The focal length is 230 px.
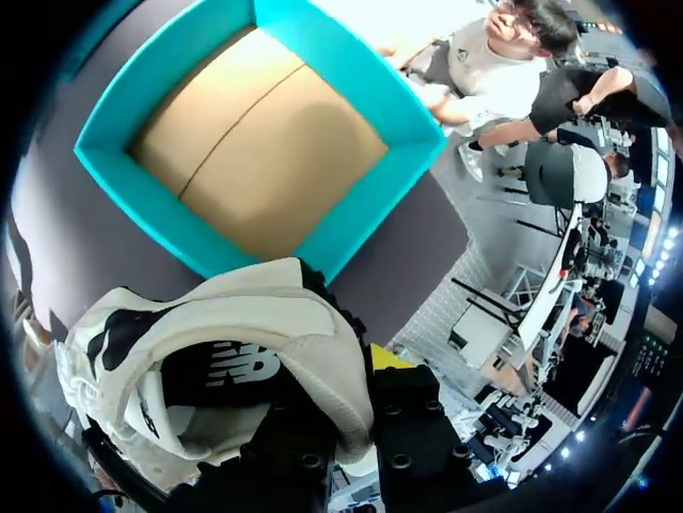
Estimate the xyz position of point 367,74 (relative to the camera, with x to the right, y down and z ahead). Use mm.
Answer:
(14, -233, 206)

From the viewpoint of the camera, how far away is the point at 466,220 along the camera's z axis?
159.4 cm

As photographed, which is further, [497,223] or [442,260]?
[497,223]

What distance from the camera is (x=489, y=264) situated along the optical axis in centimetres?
191.5

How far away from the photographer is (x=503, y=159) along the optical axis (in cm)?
153.9

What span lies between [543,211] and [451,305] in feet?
6.451

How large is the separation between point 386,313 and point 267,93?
483 mm

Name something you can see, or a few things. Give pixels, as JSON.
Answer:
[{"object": "white shoe", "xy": [204, 374]}]

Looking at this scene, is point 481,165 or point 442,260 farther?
point 481,165

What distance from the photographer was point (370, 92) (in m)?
0.239

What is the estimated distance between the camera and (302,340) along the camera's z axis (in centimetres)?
7.2

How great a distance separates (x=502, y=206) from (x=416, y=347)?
4.997 ft

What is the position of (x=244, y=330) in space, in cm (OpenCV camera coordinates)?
(-3.9, 2.4, 7.0)

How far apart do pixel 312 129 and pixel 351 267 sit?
0.817 ft

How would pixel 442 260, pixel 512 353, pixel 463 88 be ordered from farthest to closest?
pixel 512 353, pixel 463 88, pixel 442 260

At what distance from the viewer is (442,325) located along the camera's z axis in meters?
1.901

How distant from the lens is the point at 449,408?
113.2 cm

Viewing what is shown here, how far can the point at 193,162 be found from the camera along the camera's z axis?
24.1cm
